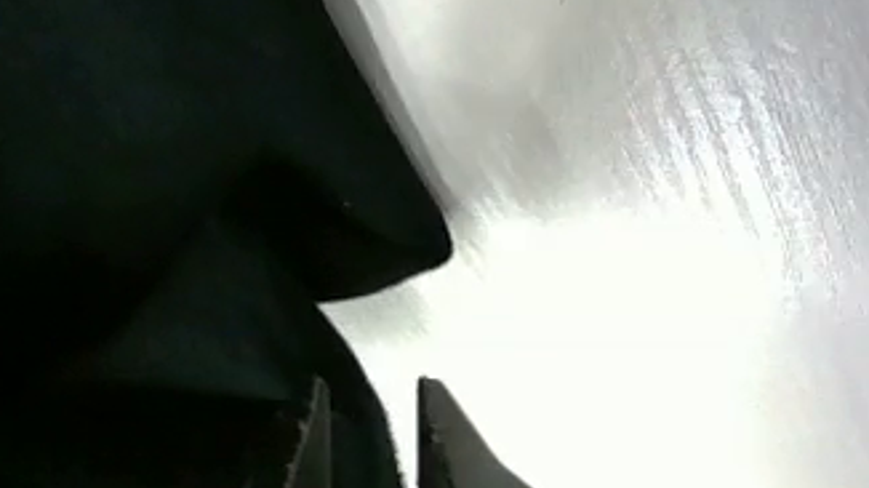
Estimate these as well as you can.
[INFO] claw tip to the black cloth at pixel (201, 334) distance: 54 mm
